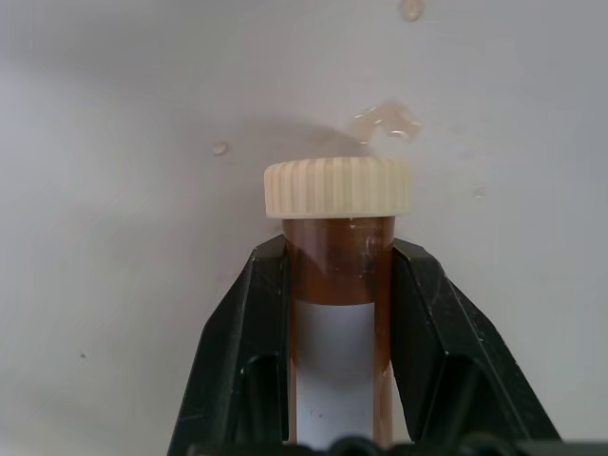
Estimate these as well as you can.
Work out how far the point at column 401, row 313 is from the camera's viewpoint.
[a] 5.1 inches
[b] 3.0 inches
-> [b]
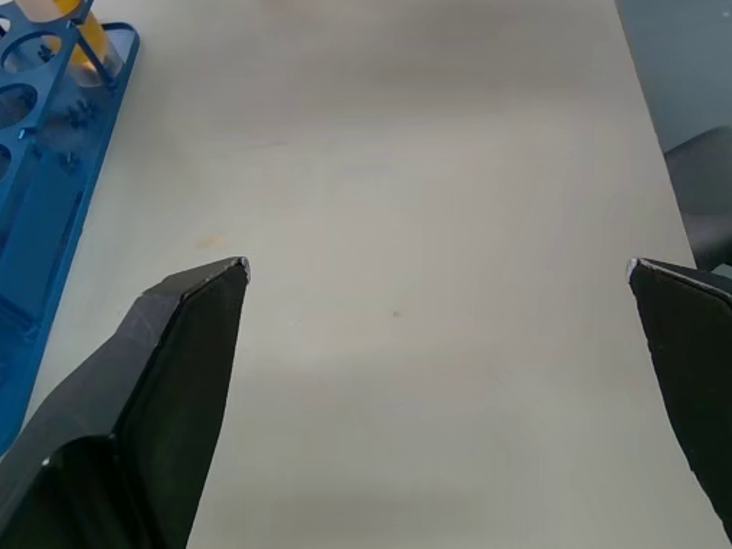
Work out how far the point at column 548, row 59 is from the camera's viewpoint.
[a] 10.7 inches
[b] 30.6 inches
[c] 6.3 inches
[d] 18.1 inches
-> [a]
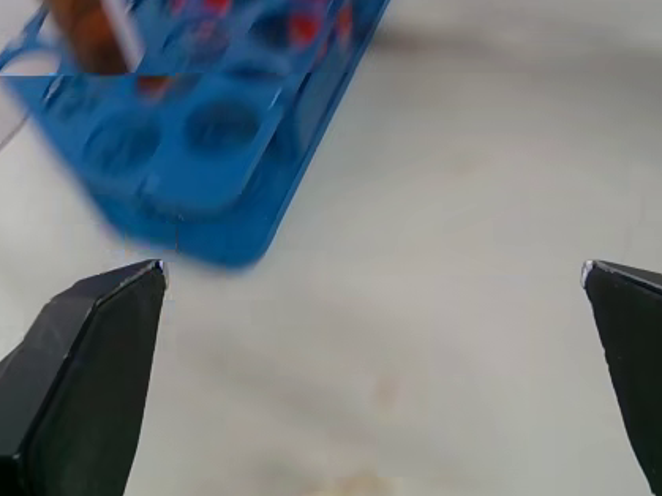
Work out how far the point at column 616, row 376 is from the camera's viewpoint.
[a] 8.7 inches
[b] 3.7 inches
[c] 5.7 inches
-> [b]
